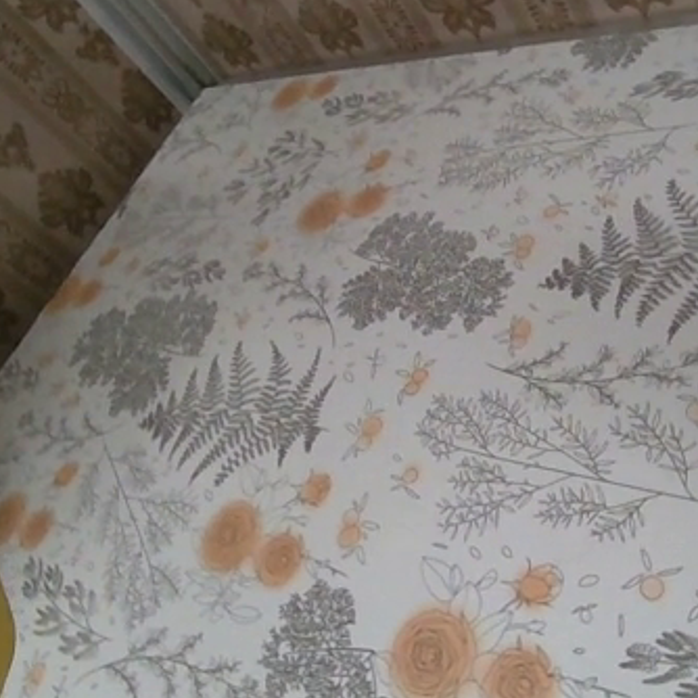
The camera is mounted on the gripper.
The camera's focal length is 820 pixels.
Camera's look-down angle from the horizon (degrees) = 41
